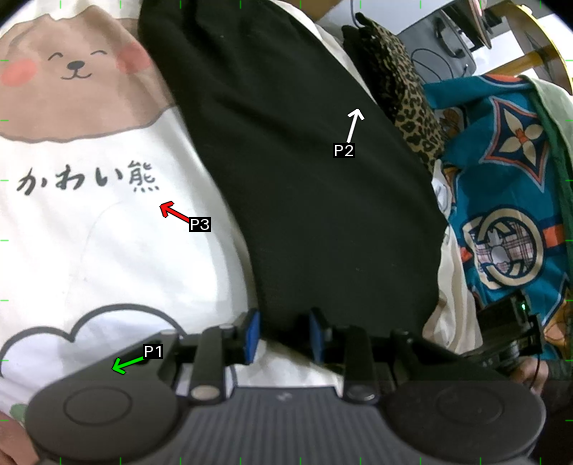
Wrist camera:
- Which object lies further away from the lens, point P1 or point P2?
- Point P2
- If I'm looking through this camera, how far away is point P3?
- 14.6 centimeters
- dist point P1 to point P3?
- 10.6 centimeters
